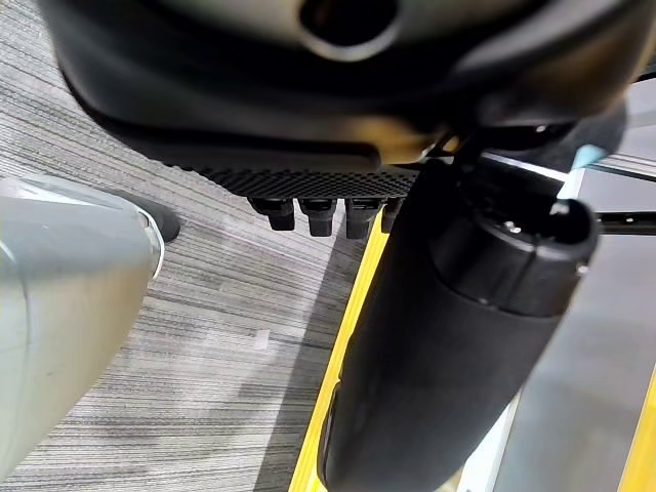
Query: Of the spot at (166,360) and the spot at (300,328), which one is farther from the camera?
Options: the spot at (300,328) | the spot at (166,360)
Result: the spot at (300,328)
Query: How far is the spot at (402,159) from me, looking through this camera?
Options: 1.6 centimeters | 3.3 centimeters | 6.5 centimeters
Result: 6.5 centimeters
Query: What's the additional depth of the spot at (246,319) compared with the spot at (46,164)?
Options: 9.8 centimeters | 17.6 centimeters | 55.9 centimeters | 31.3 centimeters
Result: 17.6 centimeters
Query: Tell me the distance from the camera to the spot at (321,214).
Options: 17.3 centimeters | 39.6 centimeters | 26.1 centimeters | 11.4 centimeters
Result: 17.3 centimeters
